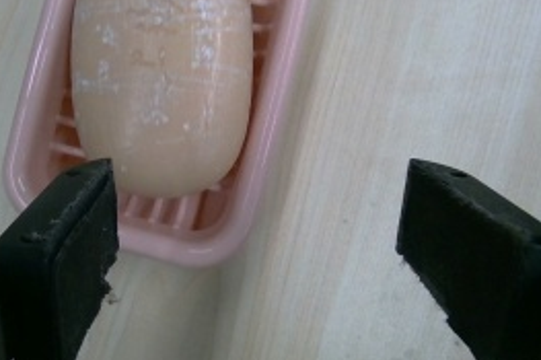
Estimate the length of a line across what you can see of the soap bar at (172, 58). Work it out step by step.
Physical span ≈ 5.6 cm
Edges: (70, 58), (251, 58)
Apparent span = 251 − 70 = 181 px
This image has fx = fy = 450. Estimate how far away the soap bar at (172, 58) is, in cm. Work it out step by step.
Distance from the camera = focal length × physical span ÷ apparent span = 450 × 5.6 ÷ 181 = 13.9 cm
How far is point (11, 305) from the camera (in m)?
0.068
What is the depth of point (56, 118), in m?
0.158
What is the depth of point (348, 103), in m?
0.173
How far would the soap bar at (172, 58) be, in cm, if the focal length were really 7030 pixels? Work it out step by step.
Distance from the camera = focal length × physical span ÷ apparent span = 7030 × 5.6 ÷ 181 = 217.5 cm
